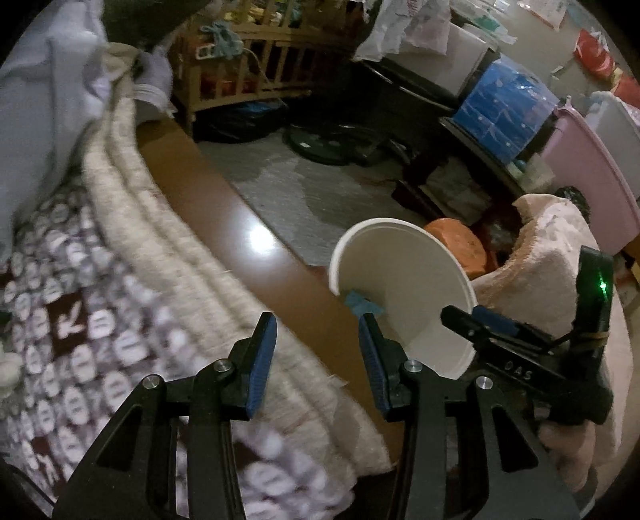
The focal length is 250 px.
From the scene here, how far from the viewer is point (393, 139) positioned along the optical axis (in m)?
1.16

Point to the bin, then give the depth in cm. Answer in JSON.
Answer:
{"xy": [412, 288], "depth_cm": 46.4}

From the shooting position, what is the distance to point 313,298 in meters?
0.18

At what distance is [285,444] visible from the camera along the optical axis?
0.10 meters

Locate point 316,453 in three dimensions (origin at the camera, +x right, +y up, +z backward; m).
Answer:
(0.000, -0.108, -0.107)

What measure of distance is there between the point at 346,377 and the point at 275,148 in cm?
104.4

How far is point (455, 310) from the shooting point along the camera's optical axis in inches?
7.16

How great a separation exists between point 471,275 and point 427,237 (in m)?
0.42

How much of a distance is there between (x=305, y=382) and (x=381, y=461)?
0.279ft

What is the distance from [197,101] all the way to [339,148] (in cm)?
66.9

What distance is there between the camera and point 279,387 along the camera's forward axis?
117mm

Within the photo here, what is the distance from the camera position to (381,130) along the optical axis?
1161 mm

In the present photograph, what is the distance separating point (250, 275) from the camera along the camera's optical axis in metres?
0.18

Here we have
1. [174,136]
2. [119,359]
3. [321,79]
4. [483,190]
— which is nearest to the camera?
[119,359]

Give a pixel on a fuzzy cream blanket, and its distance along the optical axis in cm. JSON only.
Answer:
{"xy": [140, 224], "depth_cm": 13.3}

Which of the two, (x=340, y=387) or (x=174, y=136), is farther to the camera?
(x=174, y=136)

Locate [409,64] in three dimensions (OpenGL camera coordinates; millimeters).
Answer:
(406, 861, -764)

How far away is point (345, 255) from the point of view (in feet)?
1.11

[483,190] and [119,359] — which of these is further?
[483,190]
